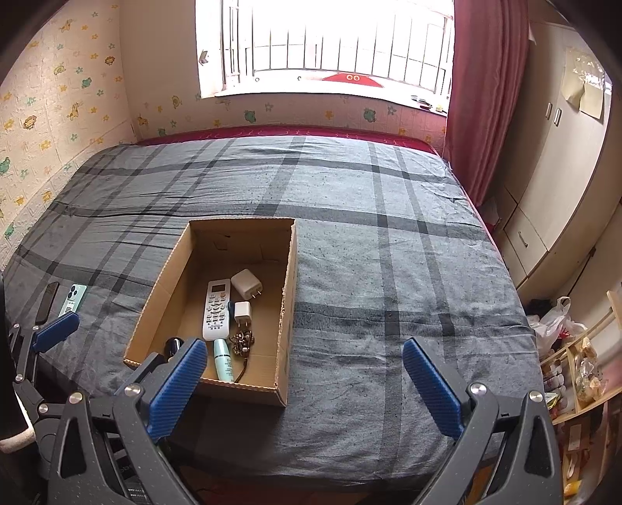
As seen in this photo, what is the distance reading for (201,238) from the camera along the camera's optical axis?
1.491ft

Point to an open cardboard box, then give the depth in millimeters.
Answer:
(290,272), 352 millimeters

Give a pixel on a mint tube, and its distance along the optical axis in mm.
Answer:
(224, 359), 335 mm

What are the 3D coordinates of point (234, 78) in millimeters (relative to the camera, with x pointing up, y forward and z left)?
(1429, 1304, 543)

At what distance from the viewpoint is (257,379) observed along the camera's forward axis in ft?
1.116

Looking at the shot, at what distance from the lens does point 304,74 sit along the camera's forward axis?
1.397 m

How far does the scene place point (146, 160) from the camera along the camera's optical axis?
2.913 feet

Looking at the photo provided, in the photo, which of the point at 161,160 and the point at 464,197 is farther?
the point at 161,160

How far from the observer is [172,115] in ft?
3.860

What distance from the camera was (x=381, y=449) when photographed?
261 mm

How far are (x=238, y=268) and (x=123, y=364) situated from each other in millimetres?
314

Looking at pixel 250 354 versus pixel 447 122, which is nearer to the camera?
pixel 250 354

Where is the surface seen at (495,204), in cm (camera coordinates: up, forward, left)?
(41.0, 111.1, -117.8)

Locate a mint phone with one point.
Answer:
[71, 301]

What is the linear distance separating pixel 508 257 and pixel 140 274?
163.6 centimetres

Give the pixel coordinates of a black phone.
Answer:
(48,301)

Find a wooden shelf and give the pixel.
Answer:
(575,361)

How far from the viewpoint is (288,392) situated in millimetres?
325

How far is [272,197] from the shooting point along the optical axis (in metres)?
0.658

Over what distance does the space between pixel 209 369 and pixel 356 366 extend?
24.0cm

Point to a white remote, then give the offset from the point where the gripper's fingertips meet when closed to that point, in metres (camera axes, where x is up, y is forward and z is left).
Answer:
(217, 311), offset (-0.037, 0.266, 0.158)

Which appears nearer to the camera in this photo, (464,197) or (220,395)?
(220,395)

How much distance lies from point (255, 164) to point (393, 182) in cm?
49.1
